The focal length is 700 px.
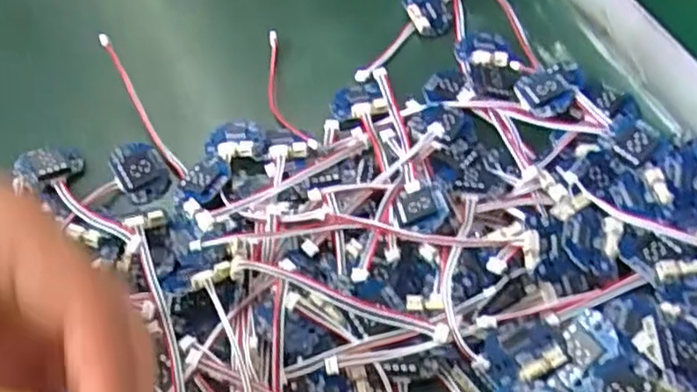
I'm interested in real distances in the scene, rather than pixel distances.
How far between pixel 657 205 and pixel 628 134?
0.127 ft

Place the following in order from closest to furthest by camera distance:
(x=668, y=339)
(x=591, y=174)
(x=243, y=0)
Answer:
(x=668, y=339) → (x=591, y=174) → (x=243, y=0)

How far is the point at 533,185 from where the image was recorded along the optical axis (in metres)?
0.310

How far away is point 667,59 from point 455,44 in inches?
4.29

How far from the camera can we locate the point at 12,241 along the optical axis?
179mm

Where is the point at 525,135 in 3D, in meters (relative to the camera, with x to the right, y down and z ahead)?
(0.085, -0.029, 0.340)

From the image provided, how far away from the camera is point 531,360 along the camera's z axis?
0.256 meters

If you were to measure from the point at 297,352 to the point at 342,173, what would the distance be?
92 millimetres

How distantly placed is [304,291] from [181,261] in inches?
2.37

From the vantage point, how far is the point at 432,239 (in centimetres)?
28.4

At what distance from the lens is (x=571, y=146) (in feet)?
1.062

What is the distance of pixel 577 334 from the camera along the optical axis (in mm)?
259

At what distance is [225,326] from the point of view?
0.902 feet

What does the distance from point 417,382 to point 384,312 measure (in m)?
0.030

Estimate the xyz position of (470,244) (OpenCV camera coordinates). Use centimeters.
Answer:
(4.9, 2.0, 28.3)

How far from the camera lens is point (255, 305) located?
0.937ft

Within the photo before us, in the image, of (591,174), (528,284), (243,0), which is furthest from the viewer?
(243,0)

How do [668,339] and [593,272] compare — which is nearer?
[668,339]

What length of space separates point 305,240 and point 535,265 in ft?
0.311

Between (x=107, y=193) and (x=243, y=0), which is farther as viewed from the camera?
(x=243, y=0)

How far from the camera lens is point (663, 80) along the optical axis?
348mm

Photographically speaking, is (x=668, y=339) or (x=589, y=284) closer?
(x=668, y=339)

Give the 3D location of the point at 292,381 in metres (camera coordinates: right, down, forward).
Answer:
(-0.021, 0.070, 0.267)
